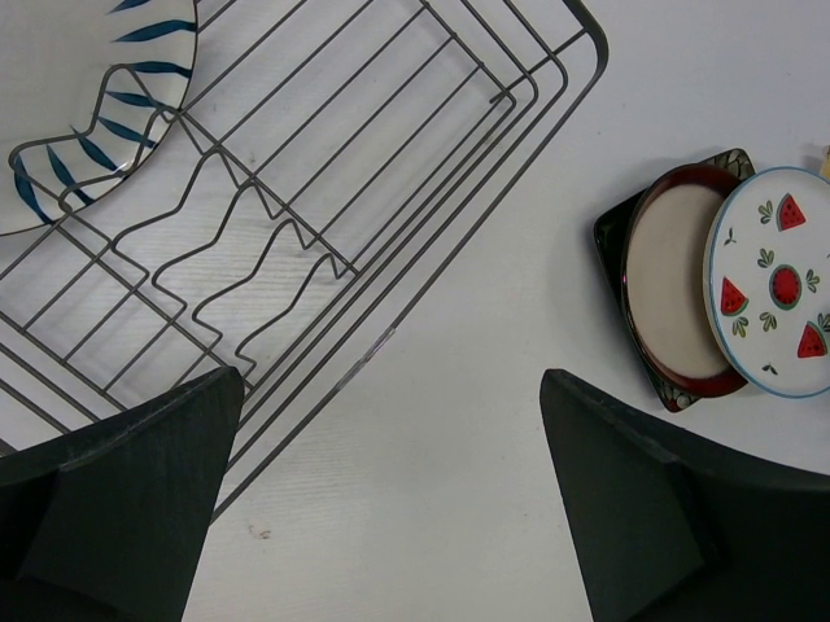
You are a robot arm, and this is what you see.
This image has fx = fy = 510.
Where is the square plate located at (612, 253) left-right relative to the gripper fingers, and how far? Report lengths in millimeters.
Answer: right: 171
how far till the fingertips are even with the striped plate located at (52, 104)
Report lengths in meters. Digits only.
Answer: 0.213
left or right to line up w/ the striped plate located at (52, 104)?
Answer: left
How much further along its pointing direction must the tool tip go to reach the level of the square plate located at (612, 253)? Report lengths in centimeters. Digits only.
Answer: 22.4
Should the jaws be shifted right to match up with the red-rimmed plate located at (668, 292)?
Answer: Yes
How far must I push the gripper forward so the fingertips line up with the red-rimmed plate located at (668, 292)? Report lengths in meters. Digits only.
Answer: 0.204
